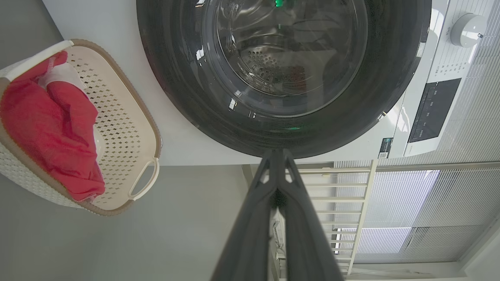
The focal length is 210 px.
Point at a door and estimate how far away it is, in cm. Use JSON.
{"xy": [173, 78], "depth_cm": 40.8}
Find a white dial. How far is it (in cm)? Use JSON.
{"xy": [469, 30], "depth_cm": 35.7}
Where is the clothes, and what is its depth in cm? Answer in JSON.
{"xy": [43, 129], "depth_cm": 32.6}
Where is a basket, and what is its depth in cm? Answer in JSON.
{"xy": [121, 100], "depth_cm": 45.1}
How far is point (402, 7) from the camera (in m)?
0.321
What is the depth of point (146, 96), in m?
0.474
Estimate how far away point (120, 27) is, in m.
0.410
